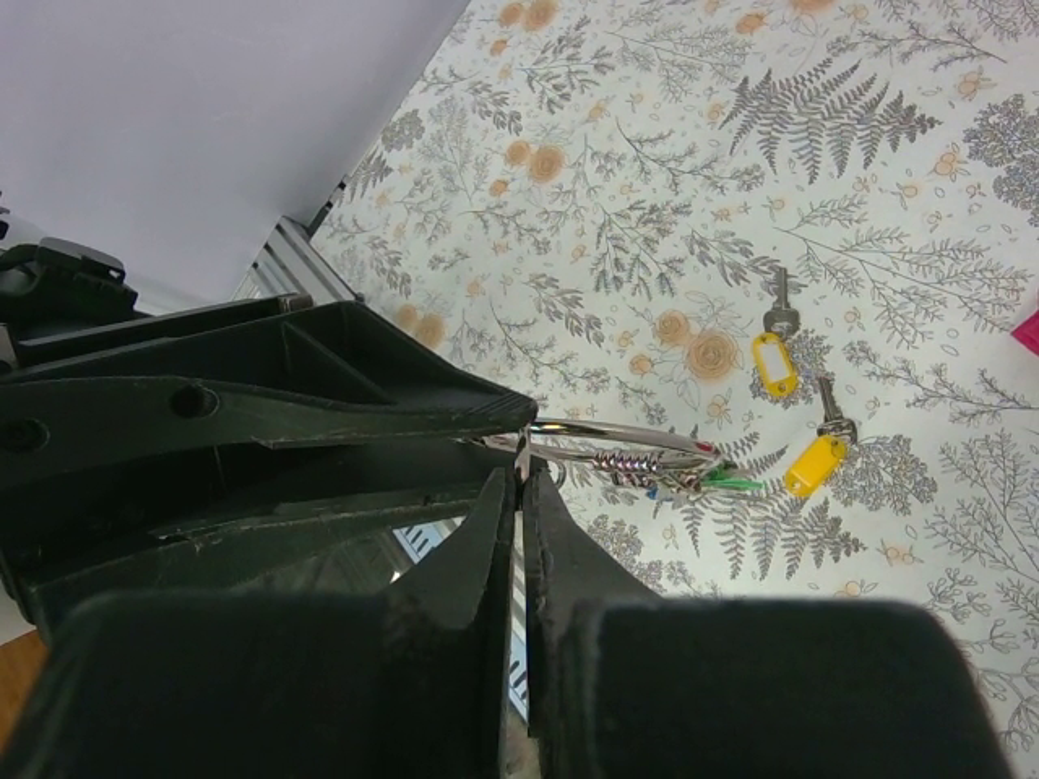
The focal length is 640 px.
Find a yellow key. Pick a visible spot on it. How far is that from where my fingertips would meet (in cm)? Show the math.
Where the fingertips would meet: at (522, 476), depth ~ 14.9 cm
Yellow key: at (828, 450), depth ~ 43.1 cm
Forward = object depth - fingertip depth = 43.1 - 14.9 = 28.2 cm
Right of the fingertips ~ 20.7 cm
Down from the fingertips ~ 1.8 cm
Distance = sqrt(forward**2 + right**2 + down**2) = sqrt(28.2**2 + 20.7**2 + 1.8**2) = 35.0 cm
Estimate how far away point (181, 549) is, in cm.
15.2
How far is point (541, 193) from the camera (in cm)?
61.0
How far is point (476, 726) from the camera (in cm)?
5.9
